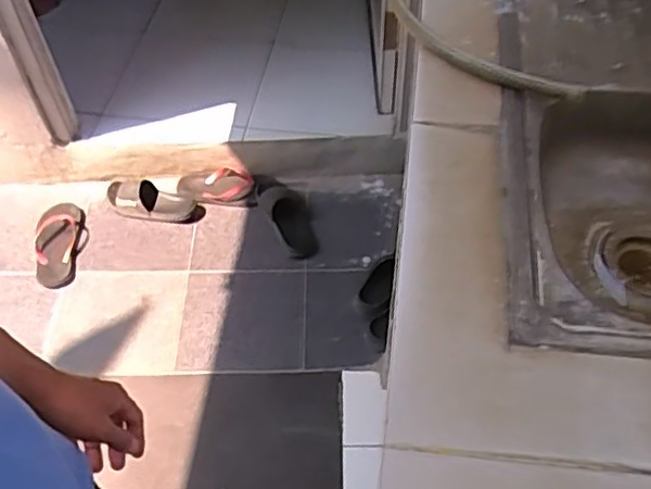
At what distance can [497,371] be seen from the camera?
21.66 inches

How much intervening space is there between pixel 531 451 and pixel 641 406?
107 millimetres

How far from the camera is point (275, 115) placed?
186.2 cm

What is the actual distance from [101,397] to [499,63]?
0.592 metres

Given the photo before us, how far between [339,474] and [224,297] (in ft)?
1.838

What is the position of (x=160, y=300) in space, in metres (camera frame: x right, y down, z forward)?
(-0.412, 0.145, 1.668)

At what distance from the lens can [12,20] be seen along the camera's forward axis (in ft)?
5.095

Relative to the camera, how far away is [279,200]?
1.787 metres

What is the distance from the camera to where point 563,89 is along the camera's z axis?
2.517 feet

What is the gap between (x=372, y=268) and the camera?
1.640m

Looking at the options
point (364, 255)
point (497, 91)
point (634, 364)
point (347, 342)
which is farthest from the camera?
point (364, 255)

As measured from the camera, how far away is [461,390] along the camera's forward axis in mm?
539

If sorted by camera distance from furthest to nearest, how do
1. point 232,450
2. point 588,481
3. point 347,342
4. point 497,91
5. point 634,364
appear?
point 347,342 > point 232,450 > point 497,91 > point 634,364 > point 588,481

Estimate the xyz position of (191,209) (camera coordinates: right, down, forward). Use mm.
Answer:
(-358, -89, 1820)

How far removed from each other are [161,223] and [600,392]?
143.9 cm

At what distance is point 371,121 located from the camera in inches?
70.47

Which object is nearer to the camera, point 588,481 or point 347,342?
point 588,481

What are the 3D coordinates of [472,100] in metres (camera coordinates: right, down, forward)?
(0.177, -0.169, 0.790)

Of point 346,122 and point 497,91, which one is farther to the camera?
point 346,122

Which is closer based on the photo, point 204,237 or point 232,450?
point 232,450

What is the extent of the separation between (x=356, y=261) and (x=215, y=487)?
0.657 m

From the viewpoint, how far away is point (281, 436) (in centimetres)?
139.2

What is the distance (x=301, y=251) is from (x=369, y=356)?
0.378 metres
